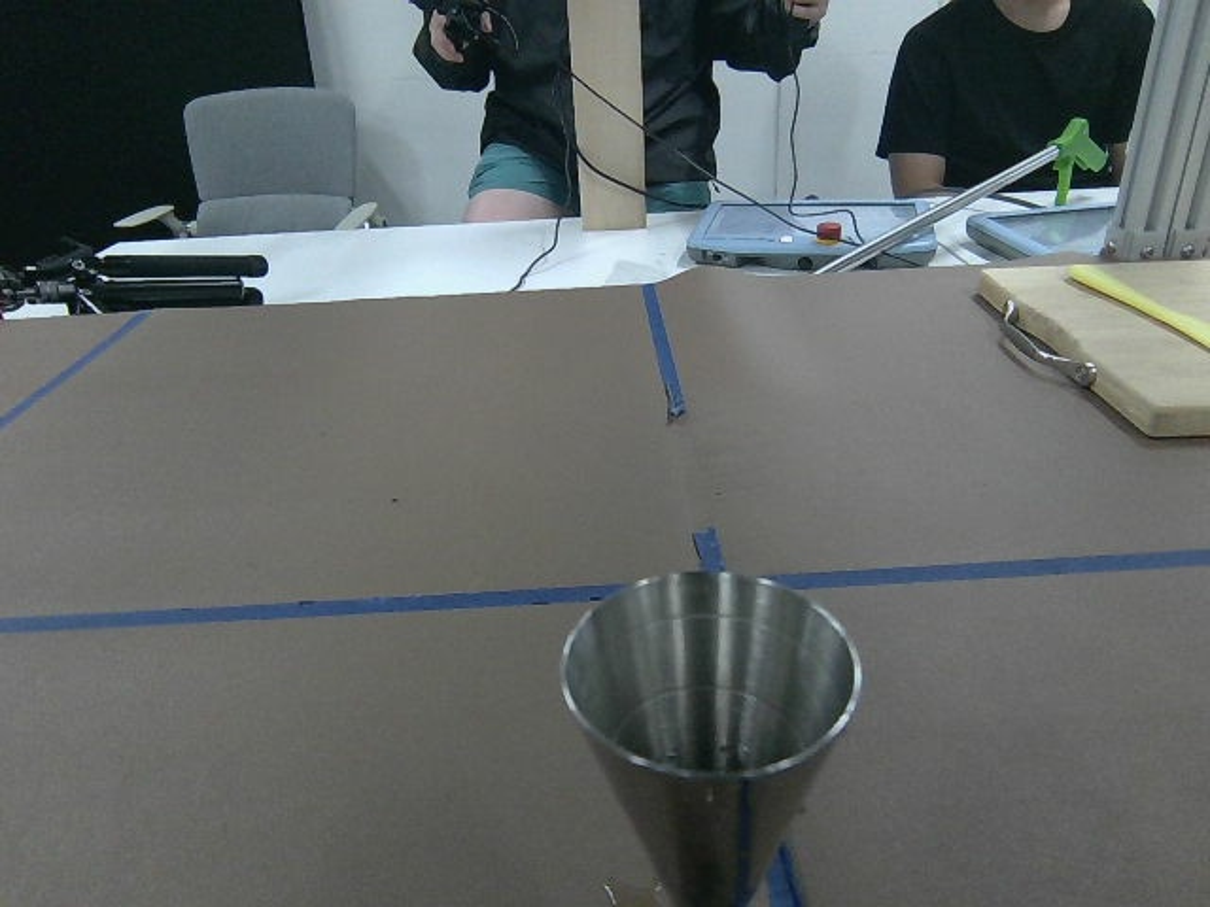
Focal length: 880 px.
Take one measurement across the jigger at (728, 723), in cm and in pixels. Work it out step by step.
Actual size ~ 4.4 cm
Opposite edges: (612, 785), (858, 655)
Size in the image = sqrt((858 - 612)**2 + (785 - 655)**2) = 278 px
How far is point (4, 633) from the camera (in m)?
0.349
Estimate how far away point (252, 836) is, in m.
0.258
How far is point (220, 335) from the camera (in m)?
0.646
